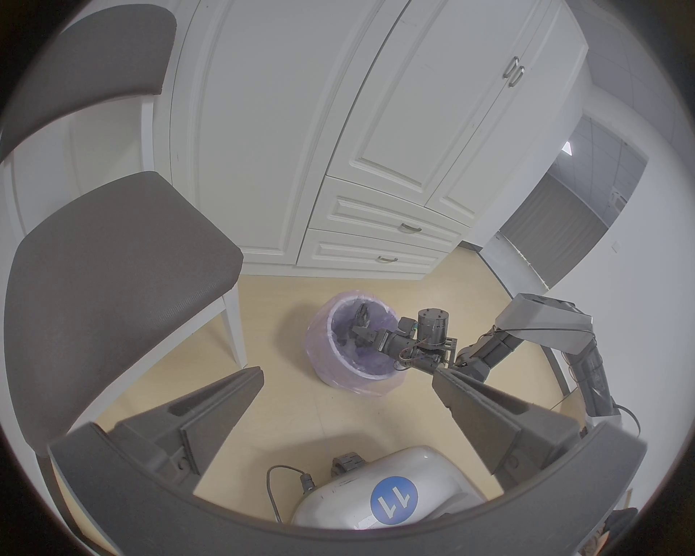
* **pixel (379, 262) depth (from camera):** 33.6 inches
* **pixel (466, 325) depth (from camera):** 41.2 inches
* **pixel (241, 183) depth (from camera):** 16.3 inches
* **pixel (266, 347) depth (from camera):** 21.6 inches
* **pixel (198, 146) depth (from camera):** 11.8 inches
